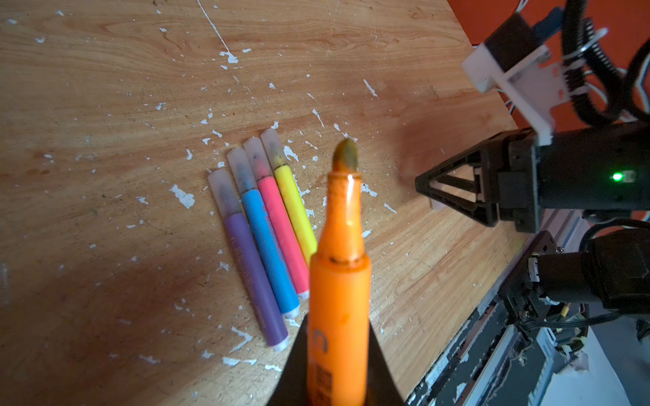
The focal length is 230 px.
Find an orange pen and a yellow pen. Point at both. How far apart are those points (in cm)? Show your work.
Orange pen: at (339, 268), depth ≈ 4.9 cm
Yellow pen: at (296, 212), depth ≈ 19.9 cm
Gap in the image plane ≈ 3.1 cm
Depth gap = 19.9 − 4.9 = 15.0 cm
Distance = √(gap in the image plane² + depth gap²) = √(3.1² + 15.0²) = 15.3 cm
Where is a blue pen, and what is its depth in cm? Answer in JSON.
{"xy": [238, 159], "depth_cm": 18.9}
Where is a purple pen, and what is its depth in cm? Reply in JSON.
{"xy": [238, 230], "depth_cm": 17.3}
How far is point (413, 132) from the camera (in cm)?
32.4
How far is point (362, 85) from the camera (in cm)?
30.4
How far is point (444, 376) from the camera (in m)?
0.234
